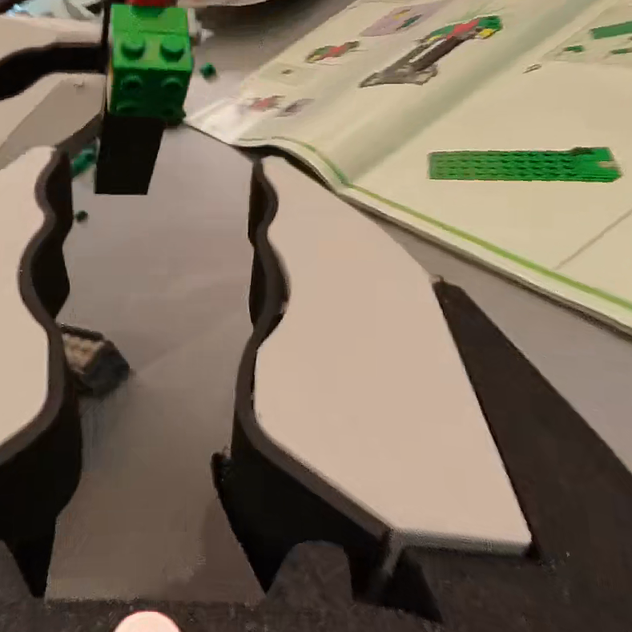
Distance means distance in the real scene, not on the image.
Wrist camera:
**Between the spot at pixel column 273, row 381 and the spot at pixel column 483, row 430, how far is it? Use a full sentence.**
The distance separating the spot at pixel column 483, row 430 and the spot at pixel column 273, row 381 is roughly 23 mm.

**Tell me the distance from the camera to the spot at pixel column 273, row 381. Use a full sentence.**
The camera sees the spot at pixel column 273, row 381 at a depth of 80 mm.

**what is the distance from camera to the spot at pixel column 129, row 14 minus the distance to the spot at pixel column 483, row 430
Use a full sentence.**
Seen from the camera, the spot at pixel column 129, row 14 lies further off than the spot at pixel column 483, row 430 by about 39 mm.

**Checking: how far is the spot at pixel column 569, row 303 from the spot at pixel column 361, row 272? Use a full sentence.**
In the real scene, the spot at pixel column 569, row 303 and the spot at pixel column 361, row 272 are separated by 117 mm, point to point.

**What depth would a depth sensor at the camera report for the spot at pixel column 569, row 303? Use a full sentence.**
The distance from the camera to the spot at pixel column 569, row 303 is 199 mm.

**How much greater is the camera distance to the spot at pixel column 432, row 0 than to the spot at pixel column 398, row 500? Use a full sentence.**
With the spot at pixel column 398, row 500 set to zero depth, the spot at pixel column 432, row 0 sits at 316 mm.

